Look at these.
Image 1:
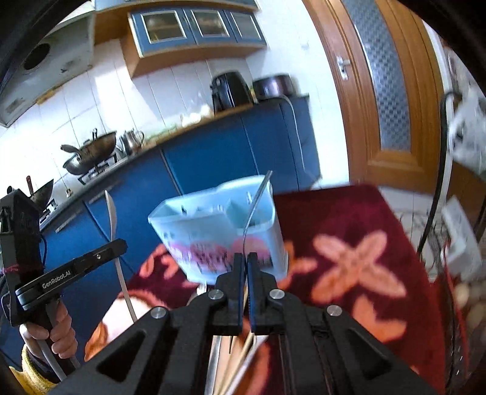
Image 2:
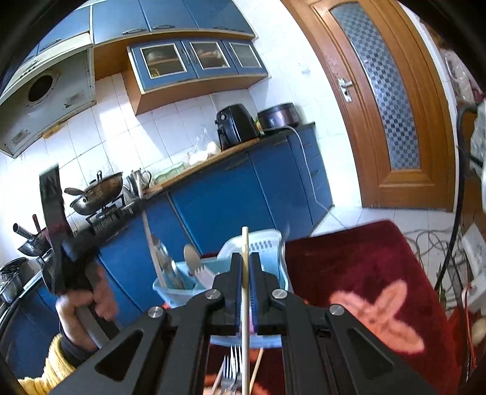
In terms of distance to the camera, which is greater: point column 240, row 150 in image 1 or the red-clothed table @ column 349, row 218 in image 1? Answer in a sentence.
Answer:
My answer is point column 240, row 150 in image 1.
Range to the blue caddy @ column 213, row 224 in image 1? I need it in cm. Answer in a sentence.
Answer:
I'd say 23.0 centimetres.
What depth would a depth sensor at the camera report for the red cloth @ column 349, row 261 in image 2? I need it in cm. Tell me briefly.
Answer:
About 31.4 centimetres from the camera.
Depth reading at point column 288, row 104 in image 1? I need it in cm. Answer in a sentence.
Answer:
Point column 288, row 104 in image 1 sits about 114.3 centimetres away.
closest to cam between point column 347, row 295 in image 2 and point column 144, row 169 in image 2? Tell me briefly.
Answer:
Point column 347, row 295 in image 2.
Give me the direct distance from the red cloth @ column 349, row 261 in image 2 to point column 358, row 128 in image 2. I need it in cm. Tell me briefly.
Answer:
Roughly 118.2 centimetres.
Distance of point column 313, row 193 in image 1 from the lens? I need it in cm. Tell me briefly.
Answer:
Maybe 44.4 centimetres.
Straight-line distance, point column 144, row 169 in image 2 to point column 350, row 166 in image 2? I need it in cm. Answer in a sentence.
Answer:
I'd say 153.9 centimetres.
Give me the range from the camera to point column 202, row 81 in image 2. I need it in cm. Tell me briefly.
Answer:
Approximately 100.0 centimetres.
